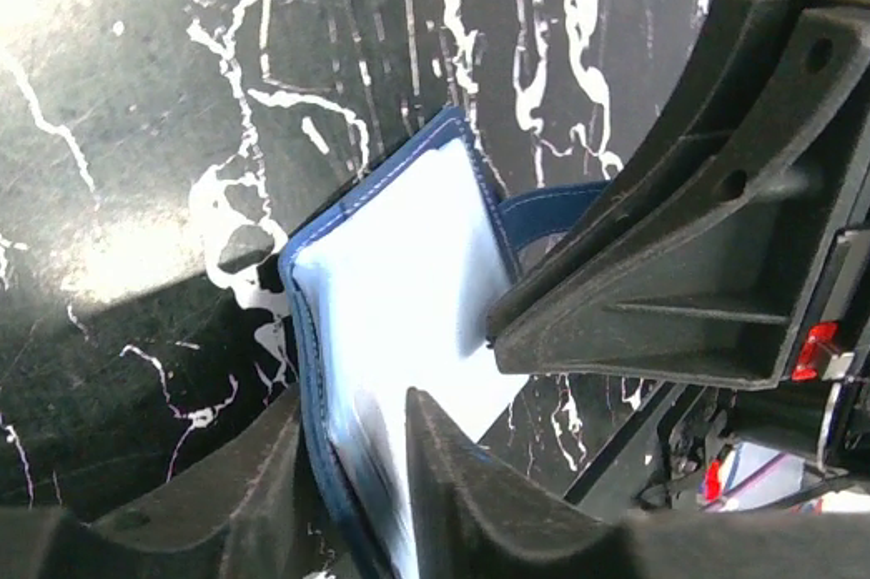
**Sighting down the gripper, is the card holder at pixel (396, 275) within 30 millimetres of that line?**
yes

**Along the approach vector, what's the offset from the TCP to the card holder at pixel (396, 275) in mm?**
around 53 millimetres

